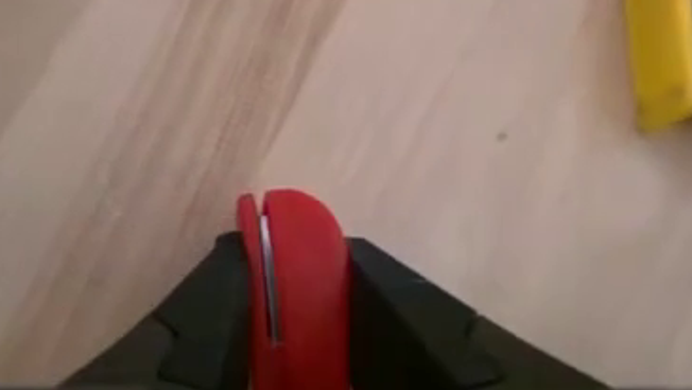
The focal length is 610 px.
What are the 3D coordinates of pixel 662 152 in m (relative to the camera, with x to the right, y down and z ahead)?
(0.062, -0.009, 0.133)

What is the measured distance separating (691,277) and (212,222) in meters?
0.09

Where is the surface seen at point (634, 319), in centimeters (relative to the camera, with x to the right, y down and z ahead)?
(5.2, 2.2, 12.4)

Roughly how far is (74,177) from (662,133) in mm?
116

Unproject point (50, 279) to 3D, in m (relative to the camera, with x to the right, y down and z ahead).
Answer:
(-0.052, 0.015, 0.103)

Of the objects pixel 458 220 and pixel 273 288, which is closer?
pixel 273 288

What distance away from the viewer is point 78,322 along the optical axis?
0.337ft

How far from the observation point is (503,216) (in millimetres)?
123

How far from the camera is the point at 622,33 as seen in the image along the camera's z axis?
0.14 meters

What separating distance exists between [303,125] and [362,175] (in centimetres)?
1.5

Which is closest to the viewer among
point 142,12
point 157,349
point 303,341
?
point 157,349

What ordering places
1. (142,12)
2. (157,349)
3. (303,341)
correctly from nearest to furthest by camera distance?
(157,349)
(303,341)
(142,12)

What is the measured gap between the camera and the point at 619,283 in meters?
0.12

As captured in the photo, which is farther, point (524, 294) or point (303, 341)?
point (524, 294)

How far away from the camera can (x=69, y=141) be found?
0.355ft

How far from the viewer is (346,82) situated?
4.81 inches

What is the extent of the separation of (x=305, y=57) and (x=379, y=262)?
0.05 metres

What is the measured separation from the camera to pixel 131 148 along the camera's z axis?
11.1 cm

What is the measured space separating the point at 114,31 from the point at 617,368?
0.371ft

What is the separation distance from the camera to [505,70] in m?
0.13

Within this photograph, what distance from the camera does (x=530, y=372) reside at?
67 mm

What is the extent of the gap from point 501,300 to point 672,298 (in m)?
0.03

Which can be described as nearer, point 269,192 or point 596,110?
point 269,192
